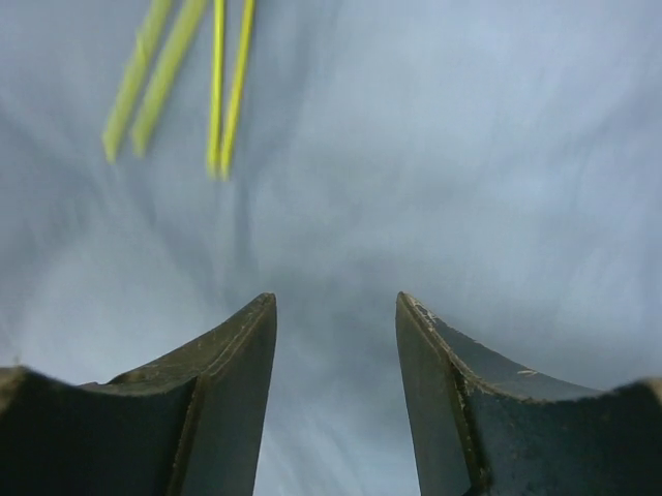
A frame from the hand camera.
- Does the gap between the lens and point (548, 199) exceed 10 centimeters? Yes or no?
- yes
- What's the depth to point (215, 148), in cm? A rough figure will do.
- 23 centimeters
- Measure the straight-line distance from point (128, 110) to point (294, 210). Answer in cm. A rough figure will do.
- 11 centimeters
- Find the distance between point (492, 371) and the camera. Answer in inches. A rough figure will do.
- 3 inches
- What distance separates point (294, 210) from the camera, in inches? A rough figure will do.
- 9 inches
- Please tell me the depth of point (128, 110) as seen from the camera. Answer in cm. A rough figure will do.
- 23 centimeters
